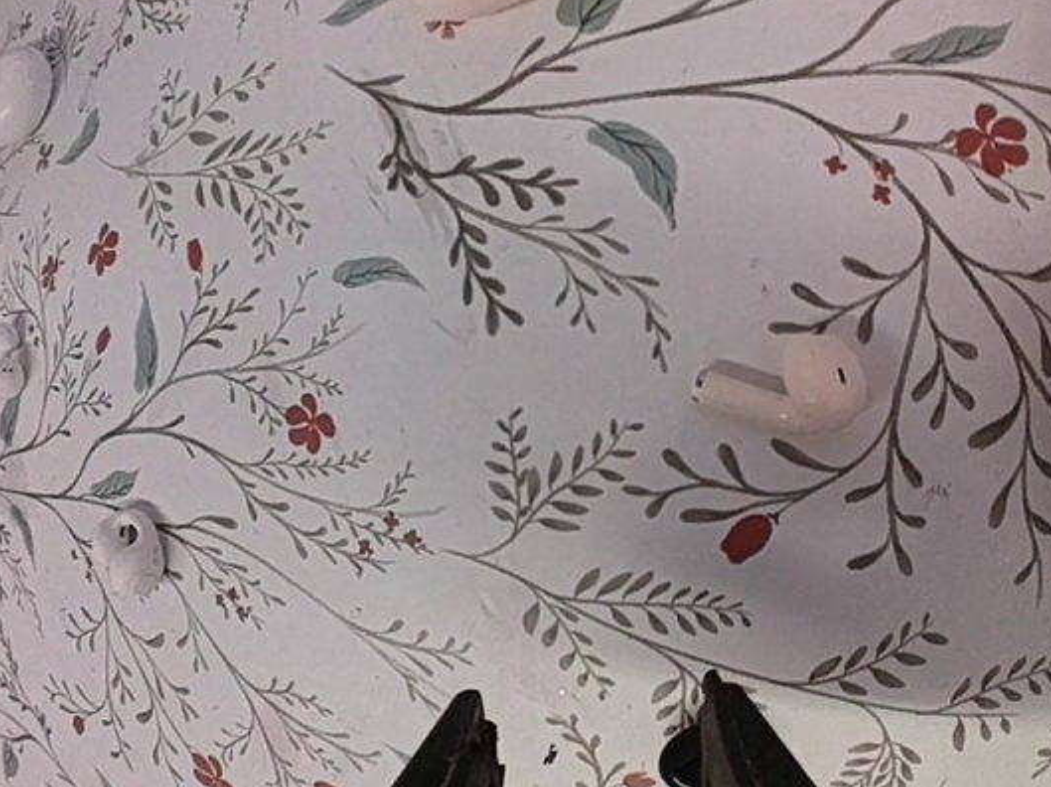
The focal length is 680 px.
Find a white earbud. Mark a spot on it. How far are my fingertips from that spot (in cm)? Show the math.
Where the fingertips would meet: at (597, 716), depth ≈ 9.3 cm
White earbud: at (817, 394), depth ≈ 11.2 cm
Forward = object depth - fingertip depth = 11.2 - 9.3 = 1.9 cm
Right of the fingertips ≈ 3.8 cm
Down from the fingertips ≈ -4.8 cm
Straight-line distance = √(forward² + right² + down²) = √(1.9² + 3.8² + (-4.8)²) = 6.4 cm
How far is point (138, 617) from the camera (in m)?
0.17
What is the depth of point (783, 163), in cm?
12.6
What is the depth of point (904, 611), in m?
0.12
